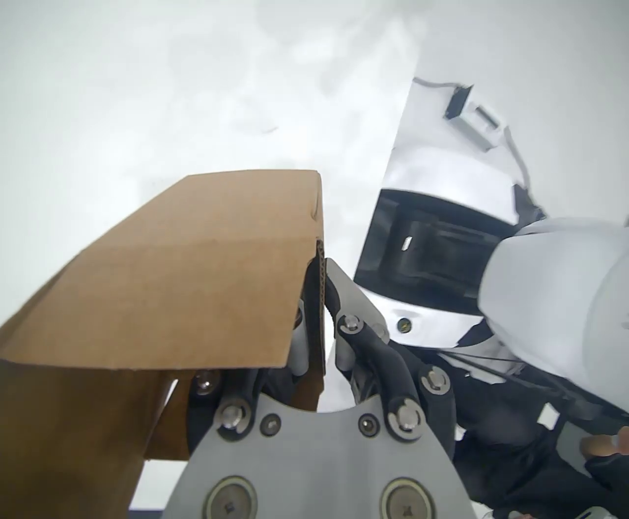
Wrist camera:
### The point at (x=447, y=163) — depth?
612mm.

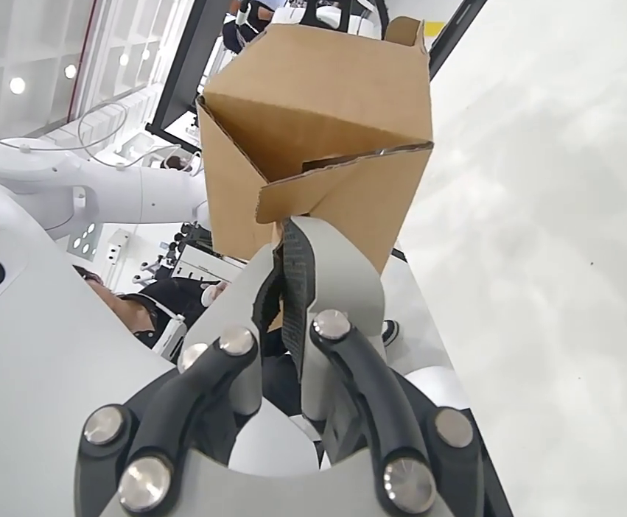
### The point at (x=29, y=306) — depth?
294mm.

